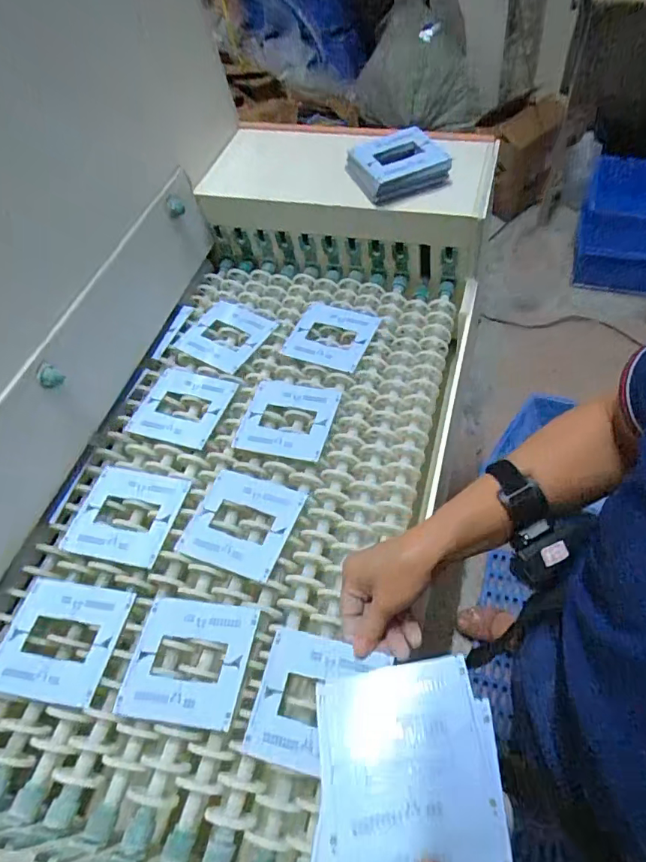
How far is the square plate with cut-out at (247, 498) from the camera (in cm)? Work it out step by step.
Edges: (262, 479), (218, 569)
Physical size ≈ 10.6 cm
Apparent size = √((262 - 218)² + (569 - 479)²) = 100 px
Focal length ≈ 490 px
Depth = focal length · physical size / apparent size = 490 · 10.6 / 100 = 51.9 cm
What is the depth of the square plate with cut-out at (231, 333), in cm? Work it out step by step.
Edges: (174, 346), (277, 324)
Physical size ≈ 14.8 cm
Apparent size = √((277 - 174)² + (346 - 324)²) = 105 px
Depth = focal length · physical size / apparent size = 490 · 14.8 / 105 = 69.1 cm
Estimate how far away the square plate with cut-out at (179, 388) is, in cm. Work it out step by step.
Edges: (126, 429), (238, 384)
Physical size ≈ 15.3 cm
Apparent size = √((238 - 126)² + (429 - 384)²) = 121 px
Depth = focal length · physical size / apparent size = 490 · 15.3 / 121 = 62.0 cm
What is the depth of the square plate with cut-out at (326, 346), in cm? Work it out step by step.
Edges: (294, 326), (368, 346)
Physical size ≈ 10.5 cm
Apparent size = √((368 - 294)² + (346 - 326)²) = 77 px
Depth = focal length · physical size / apparent size = 490 · 10.5 / 77 = 66.8 cm
